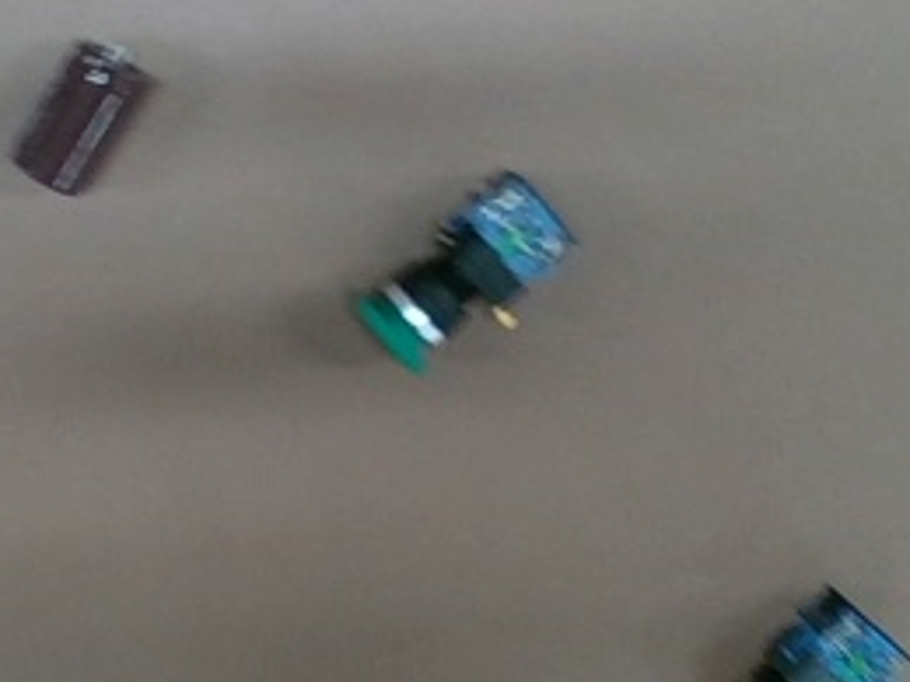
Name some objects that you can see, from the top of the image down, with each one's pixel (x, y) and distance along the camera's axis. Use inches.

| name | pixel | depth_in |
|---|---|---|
| dark brown cylinder | [82, 113] | 19.1 |
| blue and black cylinder | [505, 239] | 19.3 |

